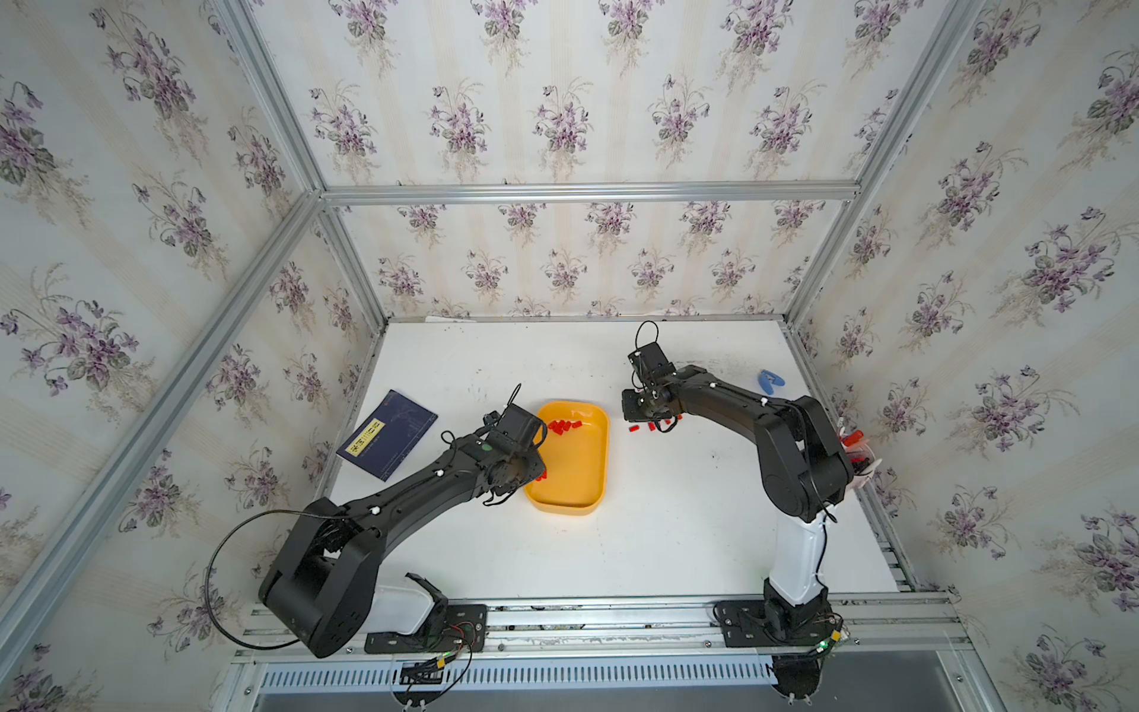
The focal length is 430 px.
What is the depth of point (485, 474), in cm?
59.7
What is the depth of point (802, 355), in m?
1.214
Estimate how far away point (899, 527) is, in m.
0.904
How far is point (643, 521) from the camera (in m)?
0.871
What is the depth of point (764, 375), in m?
1.086
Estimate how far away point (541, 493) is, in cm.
90.8
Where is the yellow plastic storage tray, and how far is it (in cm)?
(576, 482), 91.2 cm
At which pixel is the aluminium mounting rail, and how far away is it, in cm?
(887, 625), 76.3 cm
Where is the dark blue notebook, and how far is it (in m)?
(391, 434), 0.982 m
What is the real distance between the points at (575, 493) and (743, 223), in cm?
76.0
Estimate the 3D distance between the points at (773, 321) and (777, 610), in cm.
81.6
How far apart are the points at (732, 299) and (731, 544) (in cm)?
67.8
